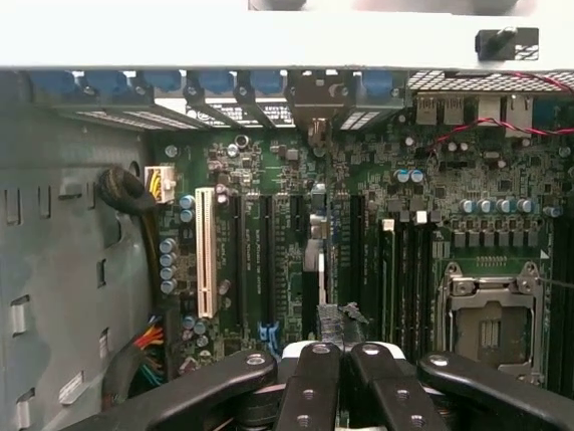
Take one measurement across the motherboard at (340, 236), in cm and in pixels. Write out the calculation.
Actual size: about 27.5 cm
Opposite edges: (160, 234), (554, 239)
Apparent size = sqrt((554 - 160)^2 + (239 - 234)^2) = 394 px
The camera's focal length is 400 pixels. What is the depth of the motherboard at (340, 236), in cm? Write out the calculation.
Distance = focal length * actual size / apparent size = 400 * 27.5 / 394 = 27.9 cm
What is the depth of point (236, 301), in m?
0.271
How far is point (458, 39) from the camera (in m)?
0.118
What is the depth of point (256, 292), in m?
0.274
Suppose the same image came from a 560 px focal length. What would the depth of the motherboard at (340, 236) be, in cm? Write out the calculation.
Distance = focal length * actual size / apparent size = 560 * 27.5 / 394 = 39.1 cm
